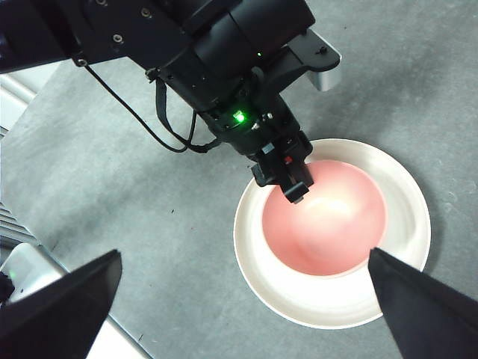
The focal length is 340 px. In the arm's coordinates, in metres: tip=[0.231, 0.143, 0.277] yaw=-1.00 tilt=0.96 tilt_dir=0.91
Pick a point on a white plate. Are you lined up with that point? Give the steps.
White plate: at (336, 302)
Where the gripper would land, going straight down: (355, 330)
Gap right in the image ≈ -0.013 m
Gap up in the image ≈ 0.025 m
Image right, in the arm's axes = (cos(yaw), sin(yaw)) = (cos(-1.00), sin(-1.00)) = (0.540, -0.841)
Image up, in the arm's axes = (-sin(yaw), cos(yaw)) = (0.841, 0.540)
Move = gap right * image right + gap up * image up = -0.013 * (0.540, -0.841) + 0.025 * (0.841, 0.540) = (0.014, 0.024) m
Goal = tip + move = (0.231, 0.143) + (0.014, 0.024) = (0.245, 0.167) m
Length of the move = sqrt(0.014^2 + 0.024^2) = 0.028 m
Lined up (within 0.02 m)? 0.028 >= 0.02, so no
